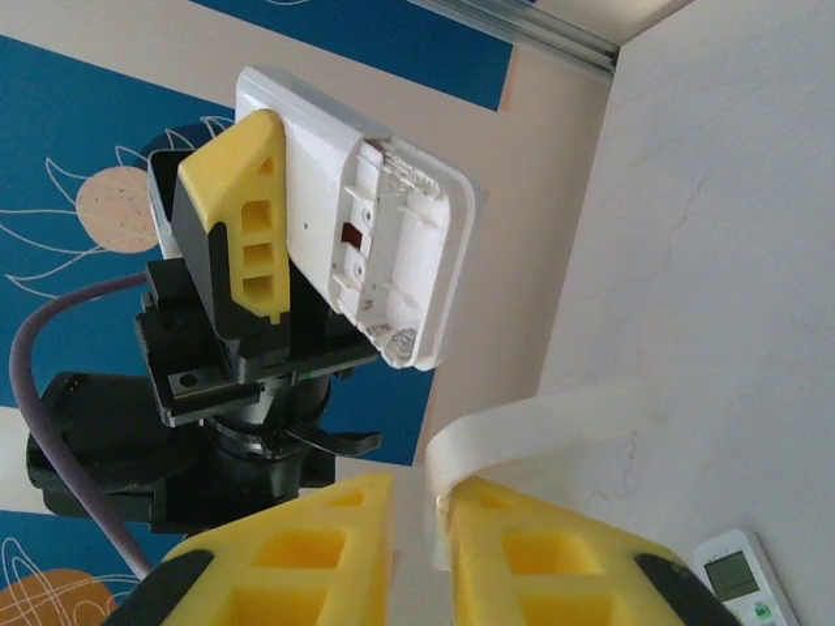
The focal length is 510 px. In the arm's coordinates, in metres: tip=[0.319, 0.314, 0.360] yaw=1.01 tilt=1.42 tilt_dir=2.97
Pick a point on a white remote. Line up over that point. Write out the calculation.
White remote: pixel (732, 564)
Where the gripper would land: right of the picture
Offset right in the picture ~ -0.209 m
Offset up in the picture ~ 0.064 m
Picture right, in the arm's axes = (cos(yaw), sin(yaw)) = (cos(1.01), sin(1.01)) = (0.532, 0.847)
Picture up, in the arm's axes = (-sin(yaw), cos(yaw)) = (-0.847, 0.532)
Move = offset right * picture right + offset up * picture up = -0.209 * (0.532, 0.847) + 0.064 * (-0.847, 0.532) = (-0.165, -0.143) m
Goal = tip + move = (0.319, 0.314) + (-0.165, -0.143) = (0.154, 0.171) m
Distance to move = sqrt((-0.165)**2 + (-0.143)**2) = 0.218 m
Lined up to begin with (within 0.02 m)? 0.218 >= 0.02, so no
